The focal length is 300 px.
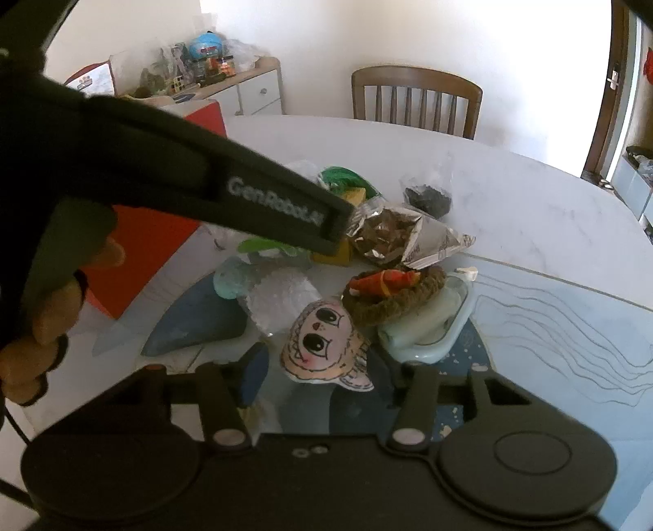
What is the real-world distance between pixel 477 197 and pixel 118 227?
1.137 feet

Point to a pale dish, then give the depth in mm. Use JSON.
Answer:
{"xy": [432, 326], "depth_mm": 171}

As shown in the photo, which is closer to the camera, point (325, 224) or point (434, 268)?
point (325, 224)

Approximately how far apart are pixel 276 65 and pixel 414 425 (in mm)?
1255

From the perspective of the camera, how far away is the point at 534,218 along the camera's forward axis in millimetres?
268

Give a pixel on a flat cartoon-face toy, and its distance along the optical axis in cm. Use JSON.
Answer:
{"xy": [323, 347], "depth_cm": 15.3}

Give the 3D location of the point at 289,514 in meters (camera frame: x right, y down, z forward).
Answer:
(-0.005, 0.037, 0.037)

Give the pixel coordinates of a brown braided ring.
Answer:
(396,296)

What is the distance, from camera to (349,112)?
3.449ft

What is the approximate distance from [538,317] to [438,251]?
0.097 m

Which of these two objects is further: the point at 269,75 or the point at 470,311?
the point at 269,75

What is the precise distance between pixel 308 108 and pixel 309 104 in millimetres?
16

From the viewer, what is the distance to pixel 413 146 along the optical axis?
385 millimetres

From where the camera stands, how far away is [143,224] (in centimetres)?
21.7

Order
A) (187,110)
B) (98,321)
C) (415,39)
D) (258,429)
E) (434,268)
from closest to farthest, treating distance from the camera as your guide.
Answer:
(258,429) → (434,268) → (98,321) → (187,110) → (415,39)

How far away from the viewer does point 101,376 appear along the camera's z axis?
176mm

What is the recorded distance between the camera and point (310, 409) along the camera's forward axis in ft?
0.529

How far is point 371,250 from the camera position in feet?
0.718

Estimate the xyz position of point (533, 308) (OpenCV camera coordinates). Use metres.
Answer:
(0.165, 0.023, 0.194)

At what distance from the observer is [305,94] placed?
1.044 meters
